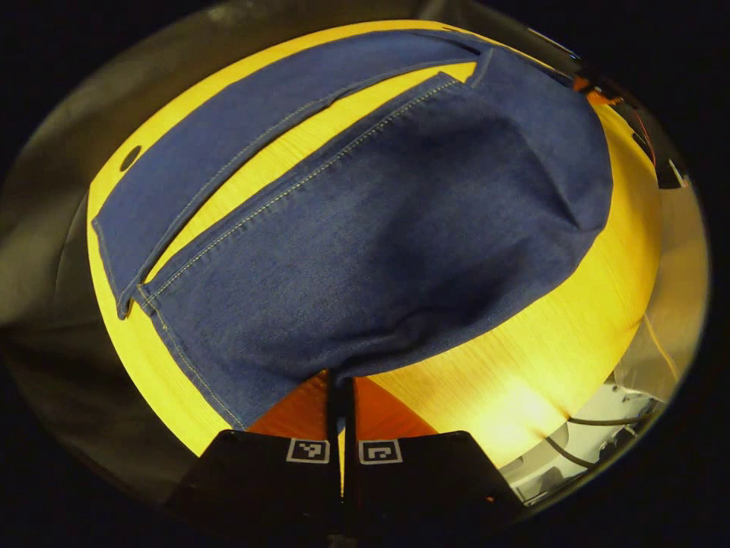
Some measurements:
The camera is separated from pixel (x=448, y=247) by 0.130 meters.
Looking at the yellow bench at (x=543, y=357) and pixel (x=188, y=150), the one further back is pixel (x=188, y=150).
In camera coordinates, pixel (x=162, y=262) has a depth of 0.146 meters.
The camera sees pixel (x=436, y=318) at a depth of 0.127 meters.
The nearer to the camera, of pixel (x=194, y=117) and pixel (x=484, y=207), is pixel (x=484, y=207).
